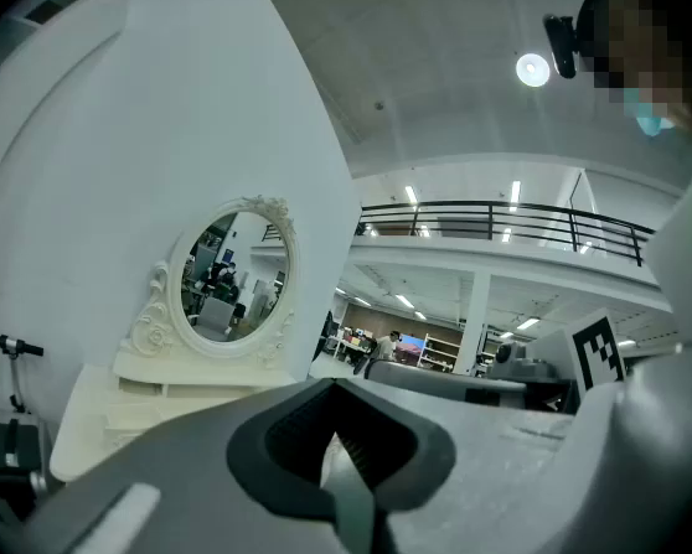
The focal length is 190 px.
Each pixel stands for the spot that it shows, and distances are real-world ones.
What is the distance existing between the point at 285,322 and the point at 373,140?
4348 mm

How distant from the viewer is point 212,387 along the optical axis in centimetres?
57.8

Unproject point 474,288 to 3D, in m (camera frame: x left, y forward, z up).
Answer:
(-1.680, 2.225, -0.130)

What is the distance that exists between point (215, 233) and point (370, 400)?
732 mm

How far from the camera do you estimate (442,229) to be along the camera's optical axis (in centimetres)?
290.4

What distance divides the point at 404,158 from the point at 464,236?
83.22 inches

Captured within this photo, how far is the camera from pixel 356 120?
11.346ft

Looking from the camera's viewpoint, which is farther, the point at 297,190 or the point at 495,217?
the point at 495,217

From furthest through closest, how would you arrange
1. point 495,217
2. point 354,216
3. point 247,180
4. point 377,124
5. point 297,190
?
point 377,124 > point 495,217 > point 354,216 > point 297,190 > point 247,180

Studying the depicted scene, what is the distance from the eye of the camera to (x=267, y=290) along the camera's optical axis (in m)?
0.805

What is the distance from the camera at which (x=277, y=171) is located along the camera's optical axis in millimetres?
746

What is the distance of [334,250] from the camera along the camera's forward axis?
1.130 m

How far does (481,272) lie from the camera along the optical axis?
2.239 metres

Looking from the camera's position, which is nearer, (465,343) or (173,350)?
(173,350)

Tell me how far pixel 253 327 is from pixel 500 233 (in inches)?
131.50

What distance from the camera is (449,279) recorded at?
3117 millimetres

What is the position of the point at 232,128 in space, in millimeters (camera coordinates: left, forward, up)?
(430, 555, 597)

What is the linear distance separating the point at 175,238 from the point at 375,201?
5090 millimetres

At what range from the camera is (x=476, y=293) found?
7.172ft

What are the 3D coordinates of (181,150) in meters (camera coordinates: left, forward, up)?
(0.553, 0.441, 0.451)

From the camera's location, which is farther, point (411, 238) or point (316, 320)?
point (411, 238)

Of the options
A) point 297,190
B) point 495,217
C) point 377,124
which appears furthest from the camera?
point 377,124

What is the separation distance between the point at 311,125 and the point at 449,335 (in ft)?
16.651
